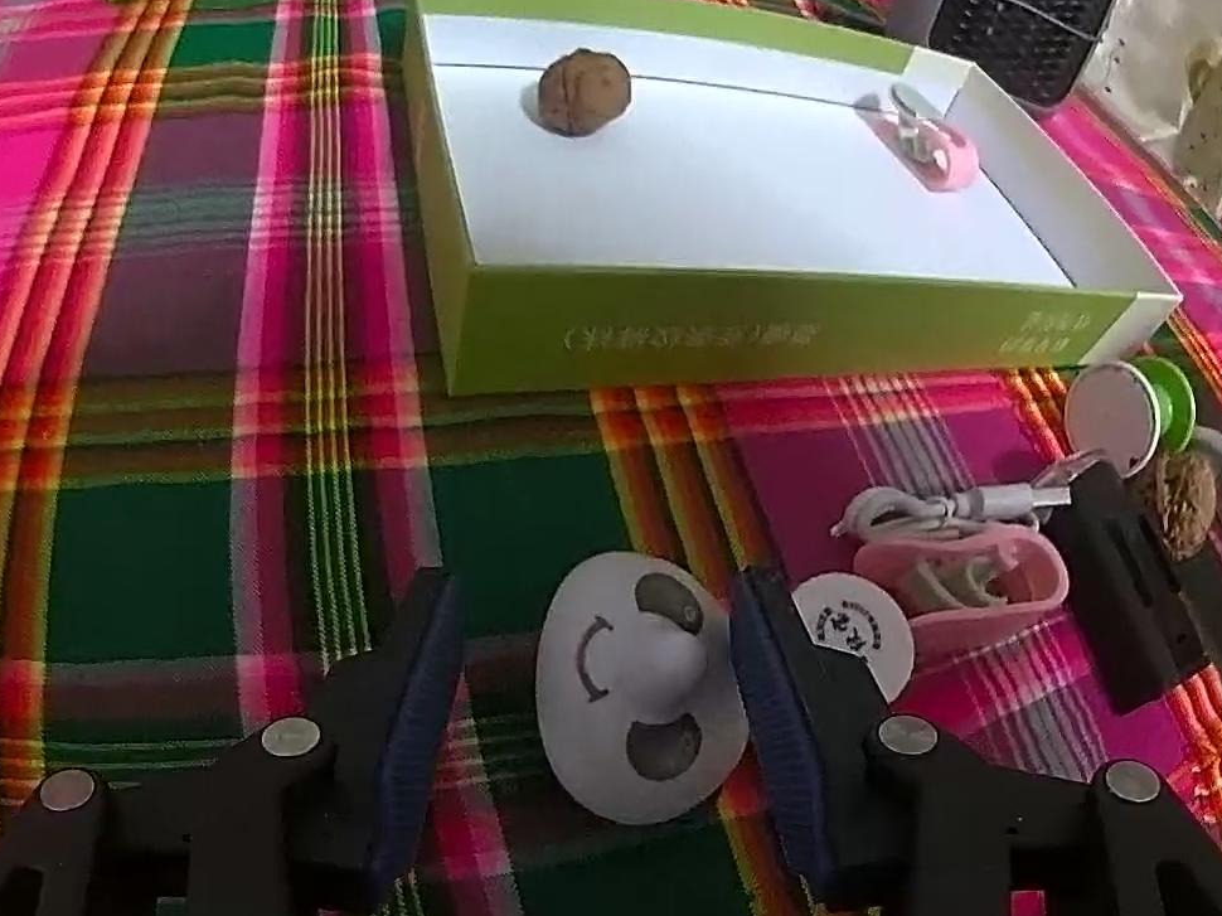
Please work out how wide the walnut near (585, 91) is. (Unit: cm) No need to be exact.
3 centimeters
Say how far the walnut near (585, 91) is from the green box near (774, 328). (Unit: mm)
99 millimeters
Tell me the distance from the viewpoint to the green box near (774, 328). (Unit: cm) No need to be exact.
17 centimeters
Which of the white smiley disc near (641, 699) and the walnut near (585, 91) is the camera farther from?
the walnut
